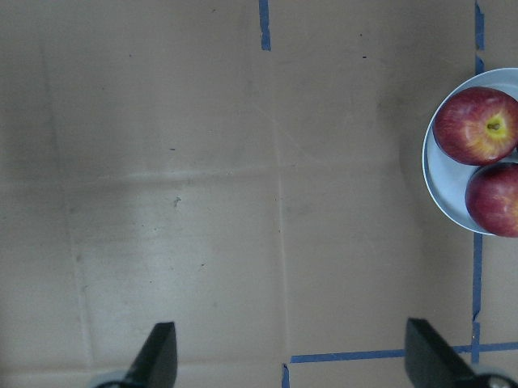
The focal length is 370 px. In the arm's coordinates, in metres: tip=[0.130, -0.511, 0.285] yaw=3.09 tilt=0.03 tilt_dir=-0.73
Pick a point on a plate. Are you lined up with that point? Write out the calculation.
Plate: pixel (447, 177)
Where the gripper would land: (276, 224)
Gap right in the picture ≈ 0.194 m
Gap up in the picture ≈ 0.054 m
Picture right, in the arm's axes = (cos(yaw), sin(yaw)) = (cos(3.09), sin(3.09)) = (-0.999, 0.052)
Picture up, in the arm's axes = (-sin(yaw), cos(yaw)) = (-0.052, -0.999)
Move = gap right × picture right + gap up × picture up = 0.194 × (-0.999, 0.052) + 0.054 × (-0.052, -0.999) = (-0.197, -0.044) m
Goal = tip + move = (0.130, -0.511) + (-0.197, -0.044) = (-0.067, -0.555) m
Length of the move = √((-0.197)² + (-0.044)²) = 0.202 m
Lined up (within 0.02 m)? 0.202 ≥ 0.02, so no
